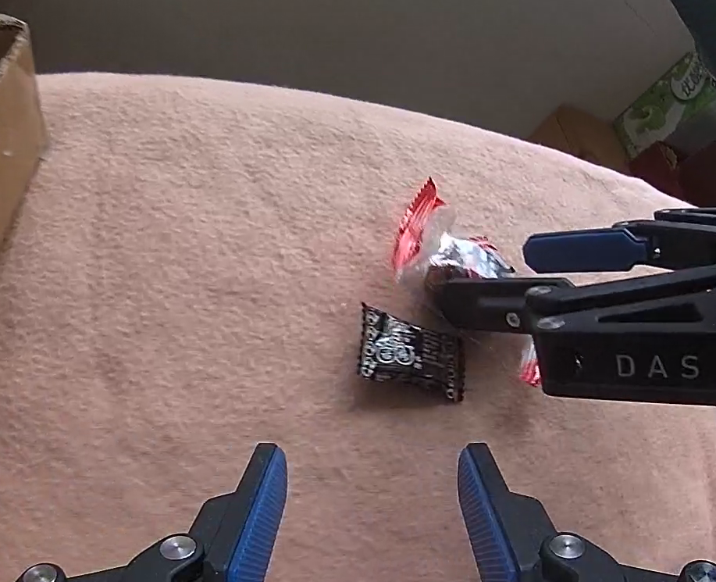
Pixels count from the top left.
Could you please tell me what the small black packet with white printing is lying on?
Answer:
A pinkish, fuzzy cloth
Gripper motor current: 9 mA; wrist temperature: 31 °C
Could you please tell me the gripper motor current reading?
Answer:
9 mA
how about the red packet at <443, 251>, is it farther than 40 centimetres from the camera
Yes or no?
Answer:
no
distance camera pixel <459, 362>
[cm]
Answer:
19.2 centimetres
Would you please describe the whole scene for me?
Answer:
A black packet with white printing and a shiny clear-and-red wrapper lie on a pinkish, fuzzy surface. A black gripper with blue pads reaches in from the right, and two more blue-padded fingers show at the bottom edge. Part of a cardboard box is at the left, and there are more boxes in the background at the upper right.
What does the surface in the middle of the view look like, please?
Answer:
It is a soft, fuzzy, pinkish fabric with a curved far edge.
